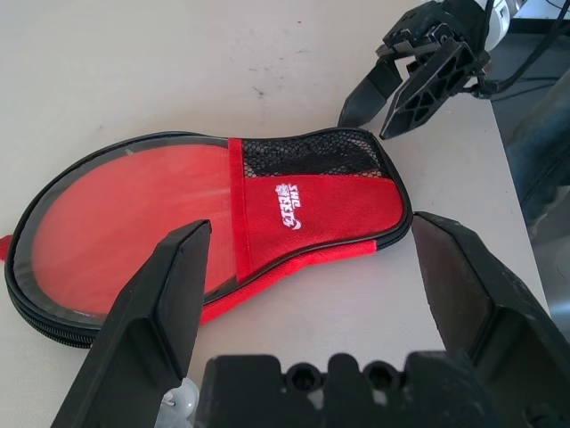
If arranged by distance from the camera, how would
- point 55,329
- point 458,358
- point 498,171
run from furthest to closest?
point 498,171
point 55,329
point 458,358

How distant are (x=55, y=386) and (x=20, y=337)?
4.3 centimetres

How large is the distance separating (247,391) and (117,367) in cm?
2.8

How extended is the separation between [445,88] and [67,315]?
0.303 meters

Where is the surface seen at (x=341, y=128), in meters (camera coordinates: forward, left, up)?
(0.310, -0.049, 0.076)

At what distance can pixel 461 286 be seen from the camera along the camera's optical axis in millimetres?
88

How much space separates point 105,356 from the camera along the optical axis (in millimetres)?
68

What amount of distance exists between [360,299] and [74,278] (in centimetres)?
19.3

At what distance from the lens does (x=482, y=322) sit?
0.078 m

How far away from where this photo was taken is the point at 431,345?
0.210m

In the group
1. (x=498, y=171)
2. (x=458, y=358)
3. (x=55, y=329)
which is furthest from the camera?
(x=498, y=171)

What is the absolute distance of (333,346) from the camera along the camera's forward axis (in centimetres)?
21.0

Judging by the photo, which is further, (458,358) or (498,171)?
(498,171)

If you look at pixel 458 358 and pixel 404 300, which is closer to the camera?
pixel 458 358

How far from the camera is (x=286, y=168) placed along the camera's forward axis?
29.0cm

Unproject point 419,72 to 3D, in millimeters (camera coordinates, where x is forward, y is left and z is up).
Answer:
(250, -95, 102)

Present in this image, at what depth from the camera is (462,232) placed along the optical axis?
0.321 feet

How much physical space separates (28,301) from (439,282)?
0.248 metres

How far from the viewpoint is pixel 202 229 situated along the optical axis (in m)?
0.118

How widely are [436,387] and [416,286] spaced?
188 mm

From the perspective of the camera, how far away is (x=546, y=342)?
6.6 centimetres

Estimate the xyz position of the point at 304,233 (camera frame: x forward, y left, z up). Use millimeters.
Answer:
(240, -13, -12)

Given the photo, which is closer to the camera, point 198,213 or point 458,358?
point 458,358
